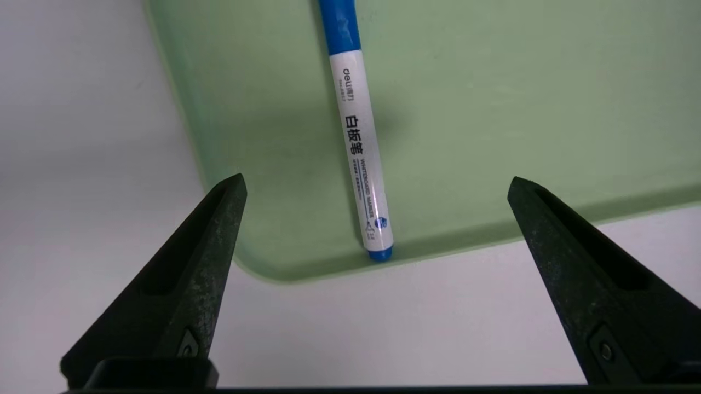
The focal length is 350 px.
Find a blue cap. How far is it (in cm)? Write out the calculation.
Position in the image: (339, 19)
Edges: (324, 27), (356, 23)
Size in pixels = sqrt((356 - 324)**2 + (27 - 23)**2) = 32 px
Actual size ~ 1.5 cm
Depth = focal length * actual size / size in pixels = 350 * 1.5 / 32 = 16.4 cm
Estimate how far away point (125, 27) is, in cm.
16.6
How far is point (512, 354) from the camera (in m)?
0.232
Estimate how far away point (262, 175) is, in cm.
18.8
